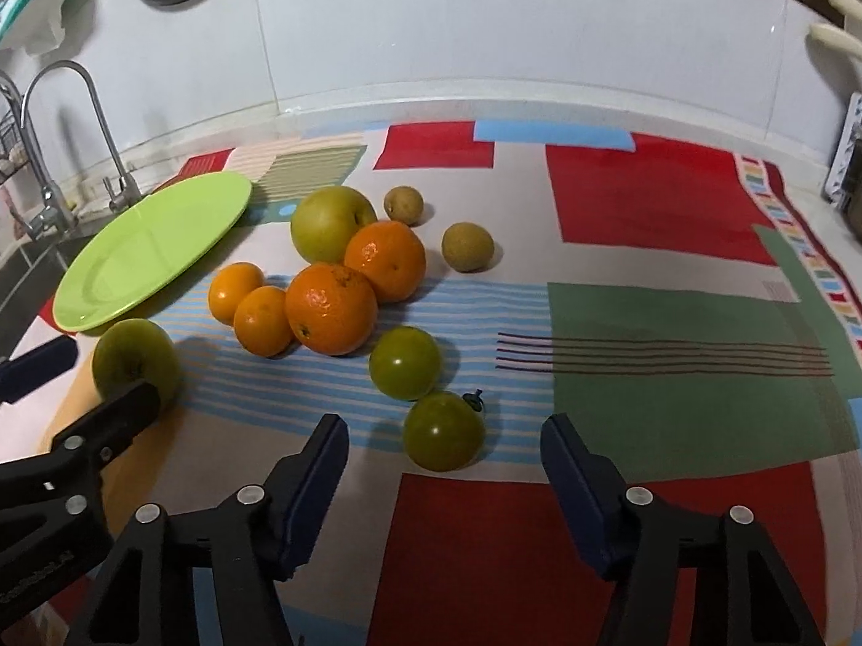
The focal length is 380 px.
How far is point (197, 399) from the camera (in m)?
0.16
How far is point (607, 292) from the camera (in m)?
0.19
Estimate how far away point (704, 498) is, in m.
0.11
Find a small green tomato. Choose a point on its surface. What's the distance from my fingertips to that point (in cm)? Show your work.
Where the fingertips would meet: at (447, 421), depth ≈ 12.9 cm
Small green tomato: at (444, 430), depth ≈ 12.0 cm
Ahead = object depth - fingertip depth = 12.0 - 12.9 = -0.9 cm
Right of the fingertips ≈ -0.1 cm
Down from the fingertips ≈ 0.0 cm
Straight-line distance = √(ahead² + right² + down²) = √((-0.9)² + (-0.1)² + 0.0²) = 0.9 cm
